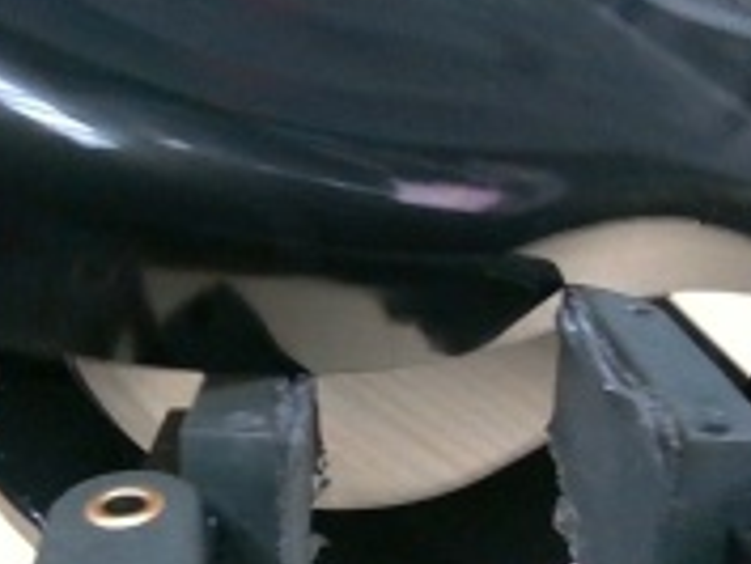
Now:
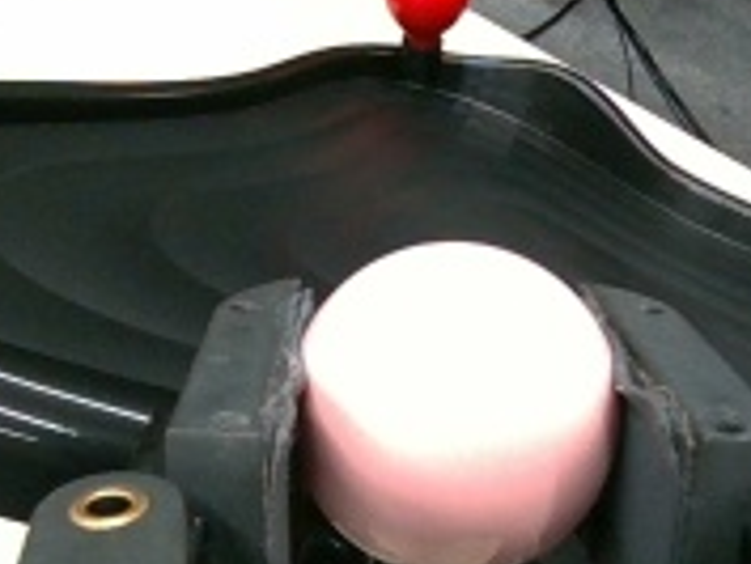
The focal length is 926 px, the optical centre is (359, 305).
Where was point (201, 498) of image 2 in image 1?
on the gripper
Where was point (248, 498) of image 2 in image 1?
on the gripper
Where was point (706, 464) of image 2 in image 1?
on the gripper
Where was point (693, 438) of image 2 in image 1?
on the gripper
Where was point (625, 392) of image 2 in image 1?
on the gripper
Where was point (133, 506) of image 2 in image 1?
on the gripper
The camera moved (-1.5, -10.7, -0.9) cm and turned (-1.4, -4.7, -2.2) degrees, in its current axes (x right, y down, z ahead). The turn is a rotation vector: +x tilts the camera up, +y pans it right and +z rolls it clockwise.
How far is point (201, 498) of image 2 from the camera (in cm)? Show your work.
In image 1: it moves with the camera, so can't triangulate
Estimated depth: about 7.5 cm
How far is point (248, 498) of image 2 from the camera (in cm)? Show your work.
In image 1: it moves with the camera, so can't triangulate
Estimated depth: about 7.5 cm
